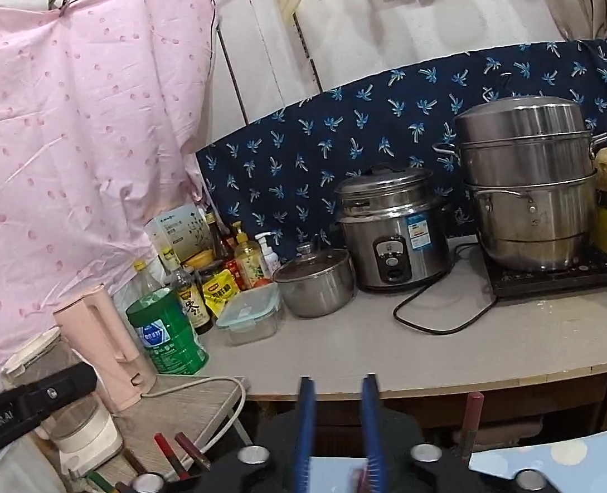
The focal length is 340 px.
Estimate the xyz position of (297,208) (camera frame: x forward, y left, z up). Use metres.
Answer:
(1.117, 0.019, 0.125)

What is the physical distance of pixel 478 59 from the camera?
2.435ft

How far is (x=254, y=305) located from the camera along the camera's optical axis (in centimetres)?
79.1

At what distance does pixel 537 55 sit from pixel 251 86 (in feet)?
2.963

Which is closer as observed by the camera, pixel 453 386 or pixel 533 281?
pixel 453 386

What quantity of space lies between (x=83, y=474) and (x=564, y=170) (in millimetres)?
946

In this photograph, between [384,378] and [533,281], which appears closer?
[384,378]

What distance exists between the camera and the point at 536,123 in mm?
450

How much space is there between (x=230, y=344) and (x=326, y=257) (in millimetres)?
305

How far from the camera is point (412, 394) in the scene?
446 millimetres

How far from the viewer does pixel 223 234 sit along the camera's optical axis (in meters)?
1.089

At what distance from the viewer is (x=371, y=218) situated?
2.360 ft

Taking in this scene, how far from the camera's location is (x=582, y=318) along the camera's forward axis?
431mm

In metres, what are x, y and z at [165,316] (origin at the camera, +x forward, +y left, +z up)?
(0.664, 0.288, -0.135)

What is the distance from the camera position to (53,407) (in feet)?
0.414

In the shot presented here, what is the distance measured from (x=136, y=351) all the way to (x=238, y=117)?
0.880 m

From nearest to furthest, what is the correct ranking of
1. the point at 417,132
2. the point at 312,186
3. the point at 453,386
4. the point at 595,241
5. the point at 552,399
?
1. the point at 453,386
2. the point at 552,399
3. the point at 595,241
4. the point at 417,132
5. the point at 312,186

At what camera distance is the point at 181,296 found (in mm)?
881

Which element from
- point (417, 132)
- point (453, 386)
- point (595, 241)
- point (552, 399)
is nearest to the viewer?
point (453, 386)

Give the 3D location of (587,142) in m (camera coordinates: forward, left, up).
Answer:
(0.445, -0.494, 0.215)

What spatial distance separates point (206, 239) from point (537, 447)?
1080mm

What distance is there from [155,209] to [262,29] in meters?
0.708

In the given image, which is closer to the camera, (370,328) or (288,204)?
(370,328)
